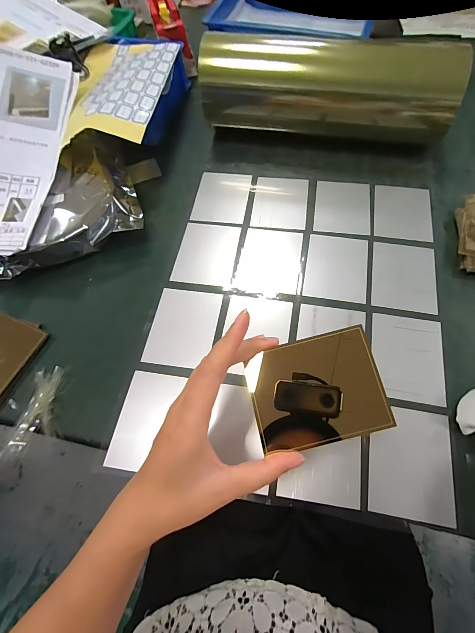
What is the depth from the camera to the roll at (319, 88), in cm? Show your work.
Opposite edges: (197, 81), (465, 91)
Physical span across the line of sight: about 41.2 cm
Span in the image = sqrt((465 - 197)^2 + (91 - 81)^2) = 268 px
Focal length: about 290 px
Distance = focal length * physical span / span in the image = 290 * 41.2 / 268 = 44.6 cm
